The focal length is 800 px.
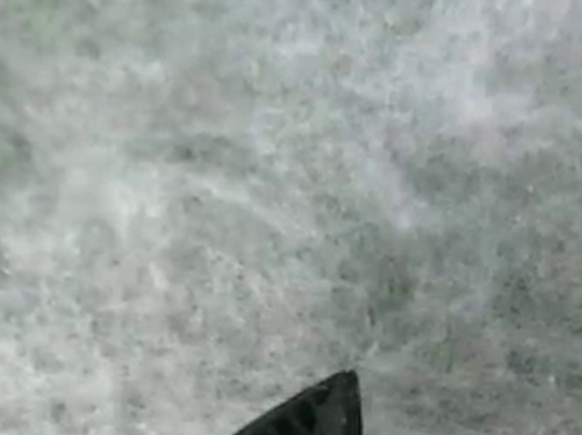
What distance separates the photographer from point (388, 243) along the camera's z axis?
0.402 ft

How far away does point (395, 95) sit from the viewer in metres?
0.120

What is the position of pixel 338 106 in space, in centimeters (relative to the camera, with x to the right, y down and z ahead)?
(0.7, -1.7, 12.1)

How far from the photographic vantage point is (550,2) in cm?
11.6

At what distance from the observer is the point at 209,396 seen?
0.422 ft

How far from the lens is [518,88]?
118 millimetres

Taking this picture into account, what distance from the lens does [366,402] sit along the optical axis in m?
0.126

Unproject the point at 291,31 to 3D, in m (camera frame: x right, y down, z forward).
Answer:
(0.000, -0.027, 0.121)

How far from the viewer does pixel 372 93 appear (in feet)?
0.395

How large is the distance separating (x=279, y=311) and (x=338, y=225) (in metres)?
0.016

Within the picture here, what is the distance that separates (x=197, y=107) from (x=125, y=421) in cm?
5.0

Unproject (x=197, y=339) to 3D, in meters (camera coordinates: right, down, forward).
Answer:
(-0.014, 0.019, 0.128)

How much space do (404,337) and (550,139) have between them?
0.038 meters

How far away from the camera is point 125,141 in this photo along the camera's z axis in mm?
125

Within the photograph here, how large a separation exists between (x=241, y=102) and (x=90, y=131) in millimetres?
22

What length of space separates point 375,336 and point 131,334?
38mm

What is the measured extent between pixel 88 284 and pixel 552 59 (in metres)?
0.077

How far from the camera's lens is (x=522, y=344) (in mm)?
122
